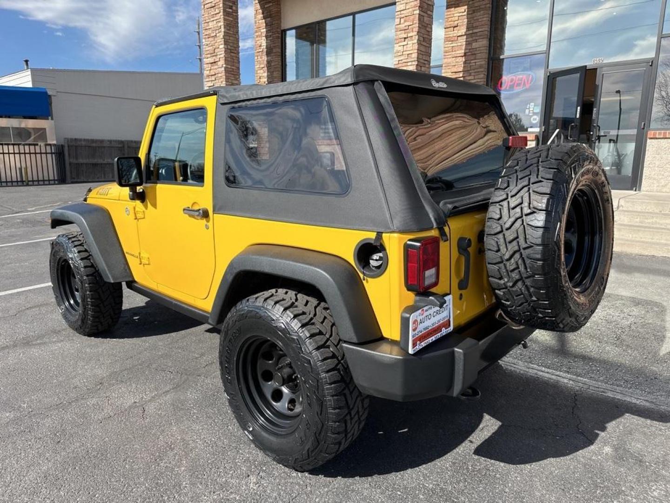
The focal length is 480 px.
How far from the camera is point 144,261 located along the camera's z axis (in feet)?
11.8

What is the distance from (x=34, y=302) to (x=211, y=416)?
10.8 ft

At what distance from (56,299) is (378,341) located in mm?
3568

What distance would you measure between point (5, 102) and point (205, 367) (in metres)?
22.7

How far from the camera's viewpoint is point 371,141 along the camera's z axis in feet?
7.16

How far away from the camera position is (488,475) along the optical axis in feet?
7.90

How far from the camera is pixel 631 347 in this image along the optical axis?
384cm

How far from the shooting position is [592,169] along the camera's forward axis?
95.3 inches

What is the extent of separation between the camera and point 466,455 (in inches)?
102

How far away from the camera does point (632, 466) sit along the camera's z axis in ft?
8.06

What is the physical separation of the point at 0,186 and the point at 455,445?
811 inches

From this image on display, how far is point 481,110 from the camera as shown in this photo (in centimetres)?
320

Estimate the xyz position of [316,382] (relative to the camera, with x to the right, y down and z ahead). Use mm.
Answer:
(-83, 588, 2166)

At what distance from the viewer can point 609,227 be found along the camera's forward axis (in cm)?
272

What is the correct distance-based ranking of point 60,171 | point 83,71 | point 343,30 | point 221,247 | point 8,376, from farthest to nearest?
point 83,71
point 60,171
point 343,30
point 8,376
point 221,247

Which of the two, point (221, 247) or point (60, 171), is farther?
point (60, 171)

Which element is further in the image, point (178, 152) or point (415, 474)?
point (178, 152)

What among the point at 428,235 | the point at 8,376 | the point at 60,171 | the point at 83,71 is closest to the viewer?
the point at 428,235

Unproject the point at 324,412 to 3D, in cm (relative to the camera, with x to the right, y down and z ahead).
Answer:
(-5, 73, 218)

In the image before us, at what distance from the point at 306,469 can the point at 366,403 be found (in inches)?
17.6

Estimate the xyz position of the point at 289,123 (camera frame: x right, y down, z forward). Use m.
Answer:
(-0.24, -0.67, 2.51)

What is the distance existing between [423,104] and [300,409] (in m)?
1.76
